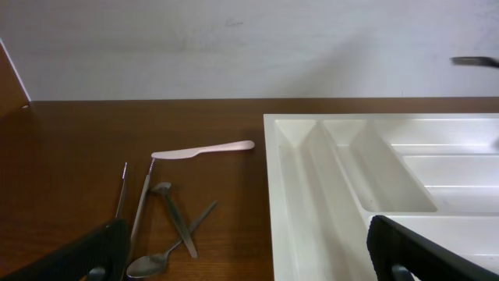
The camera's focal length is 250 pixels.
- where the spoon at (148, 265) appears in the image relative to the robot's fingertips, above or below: Below.
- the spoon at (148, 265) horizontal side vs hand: Left.
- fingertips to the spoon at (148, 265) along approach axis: 10.5 cm.
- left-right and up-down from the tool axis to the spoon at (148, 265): Left by 10.5 cm, down by 15.7 cm.
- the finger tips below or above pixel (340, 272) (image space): Above.
